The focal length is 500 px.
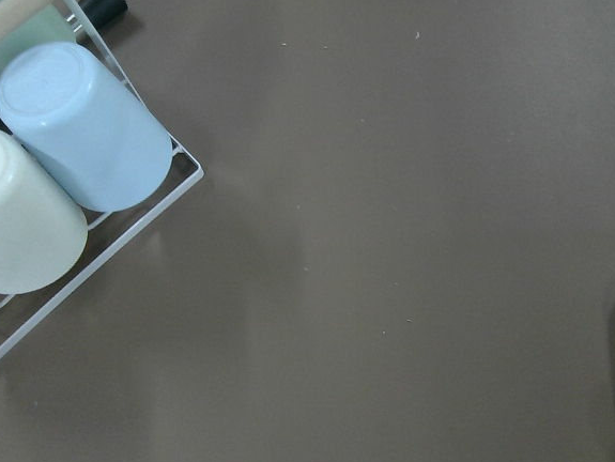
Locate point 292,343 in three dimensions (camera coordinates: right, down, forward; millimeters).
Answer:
(-11, 86, 380)

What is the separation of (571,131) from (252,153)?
0.897ft

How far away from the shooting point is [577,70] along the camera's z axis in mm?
441

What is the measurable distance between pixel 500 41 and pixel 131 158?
0.34 metres

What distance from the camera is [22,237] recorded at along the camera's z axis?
0.27 meters

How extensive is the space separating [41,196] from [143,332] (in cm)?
14.7

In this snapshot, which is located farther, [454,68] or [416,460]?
[454,68]

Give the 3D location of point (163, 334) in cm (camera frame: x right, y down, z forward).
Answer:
(-11.0, 7.9, 37.9)

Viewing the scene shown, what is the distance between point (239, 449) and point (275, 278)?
0.13 m

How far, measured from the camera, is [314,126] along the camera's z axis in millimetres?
423

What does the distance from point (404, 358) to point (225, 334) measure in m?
0.14

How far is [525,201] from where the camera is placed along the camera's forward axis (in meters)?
0.41

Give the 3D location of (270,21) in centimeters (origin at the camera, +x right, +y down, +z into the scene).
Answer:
(-3.3, -18.6, 44.7)

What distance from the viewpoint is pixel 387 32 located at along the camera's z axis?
1.465 feet

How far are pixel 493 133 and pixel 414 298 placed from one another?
16.0cm

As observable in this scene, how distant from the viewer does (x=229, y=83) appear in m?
0.43

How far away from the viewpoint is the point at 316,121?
0.42m

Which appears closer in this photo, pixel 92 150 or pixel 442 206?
pixel 92 150

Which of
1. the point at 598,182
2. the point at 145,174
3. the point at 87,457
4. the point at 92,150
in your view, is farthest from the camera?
the point at 598,182

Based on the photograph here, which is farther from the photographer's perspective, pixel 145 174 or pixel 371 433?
pixel 371 433

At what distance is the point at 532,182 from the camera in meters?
0.41

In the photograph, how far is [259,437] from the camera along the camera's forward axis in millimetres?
363

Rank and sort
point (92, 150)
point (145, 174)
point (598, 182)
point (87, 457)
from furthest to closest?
point (598, 182) → point (87, 457) → point (145, 174) → point (92, 150)
